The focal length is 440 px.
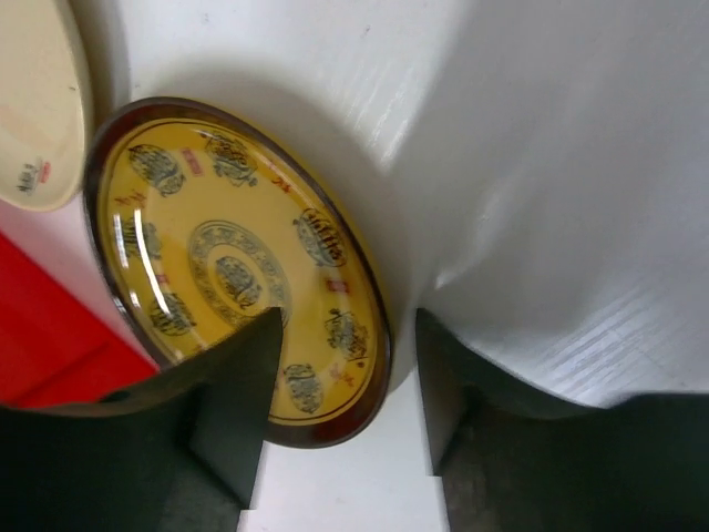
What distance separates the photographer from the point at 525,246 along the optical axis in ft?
0.397

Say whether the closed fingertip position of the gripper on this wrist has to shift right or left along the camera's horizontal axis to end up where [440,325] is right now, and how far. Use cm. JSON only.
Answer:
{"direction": "right", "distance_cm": 2.7}

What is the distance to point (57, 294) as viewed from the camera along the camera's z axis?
262 mm

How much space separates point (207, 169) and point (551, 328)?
0.129m

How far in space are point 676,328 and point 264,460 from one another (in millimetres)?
216

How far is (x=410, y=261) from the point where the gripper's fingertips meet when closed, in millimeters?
30

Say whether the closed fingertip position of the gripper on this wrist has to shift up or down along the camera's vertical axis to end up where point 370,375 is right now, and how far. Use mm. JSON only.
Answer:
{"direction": "down", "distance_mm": 22}

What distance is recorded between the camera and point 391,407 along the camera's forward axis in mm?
176

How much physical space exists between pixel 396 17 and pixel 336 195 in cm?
5.5

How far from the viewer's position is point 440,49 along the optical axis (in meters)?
0.109

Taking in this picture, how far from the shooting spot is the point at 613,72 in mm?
94

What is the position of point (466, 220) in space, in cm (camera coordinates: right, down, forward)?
(3.0, -1.2, 12.6)

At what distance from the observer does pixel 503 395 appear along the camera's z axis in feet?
0.253

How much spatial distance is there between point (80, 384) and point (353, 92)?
0.216 m

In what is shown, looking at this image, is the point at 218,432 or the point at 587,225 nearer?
the point at 218,432

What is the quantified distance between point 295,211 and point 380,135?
0.041 meters

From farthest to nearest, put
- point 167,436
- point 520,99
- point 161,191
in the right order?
point 161,191 → point 520,99 → point 167,436

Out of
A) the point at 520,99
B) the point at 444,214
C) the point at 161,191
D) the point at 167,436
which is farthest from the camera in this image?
the point at 161,191

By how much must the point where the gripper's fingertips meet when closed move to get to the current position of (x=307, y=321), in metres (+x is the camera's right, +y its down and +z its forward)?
(-0.017, 0.004, 0.023)

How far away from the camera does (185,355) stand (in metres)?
0.216

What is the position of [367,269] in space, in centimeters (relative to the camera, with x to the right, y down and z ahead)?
(0.1, 0.2, 13.6)

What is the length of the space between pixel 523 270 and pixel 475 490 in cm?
7.4

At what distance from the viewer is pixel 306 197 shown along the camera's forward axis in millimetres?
141

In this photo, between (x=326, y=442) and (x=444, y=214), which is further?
(x=326, y=442)

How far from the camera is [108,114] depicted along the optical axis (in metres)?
0.178

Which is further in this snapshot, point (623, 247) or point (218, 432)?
point (623, 247)

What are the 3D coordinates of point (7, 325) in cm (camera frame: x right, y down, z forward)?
(-19.6, 3.4, 23.5)
